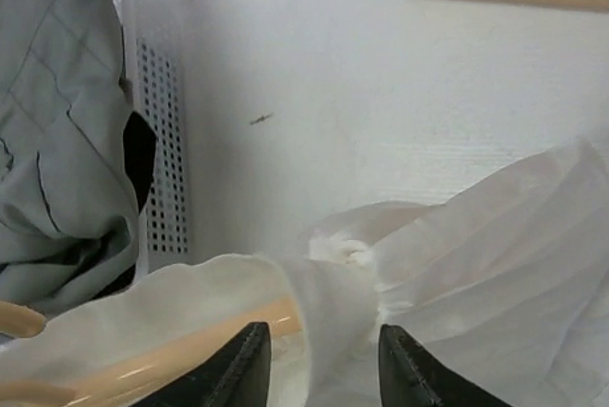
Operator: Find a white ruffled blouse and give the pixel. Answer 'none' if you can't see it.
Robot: 513,279
